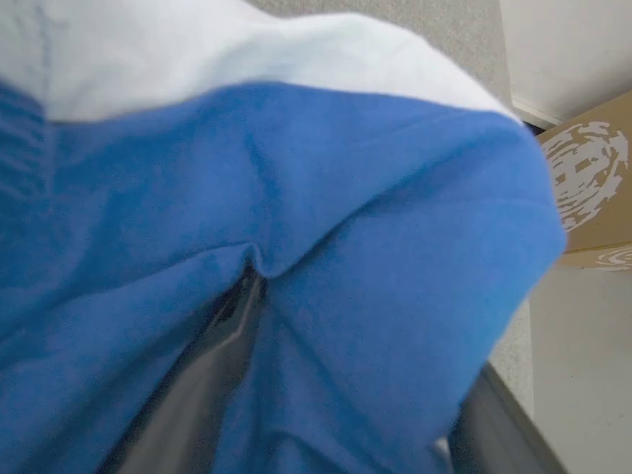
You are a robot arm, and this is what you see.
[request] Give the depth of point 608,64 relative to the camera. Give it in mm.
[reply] about 550 millimetres
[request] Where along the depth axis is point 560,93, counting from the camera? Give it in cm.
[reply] about 63.6 centimetres
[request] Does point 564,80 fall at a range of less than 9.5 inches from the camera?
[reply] nope
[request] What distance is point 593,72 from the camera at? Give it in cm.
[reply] about 57.3 centimetres
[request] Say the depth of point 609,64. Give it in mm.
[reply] about 550 millimetres
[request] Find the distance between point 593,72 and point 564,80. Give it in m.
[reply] about 0.044 metres
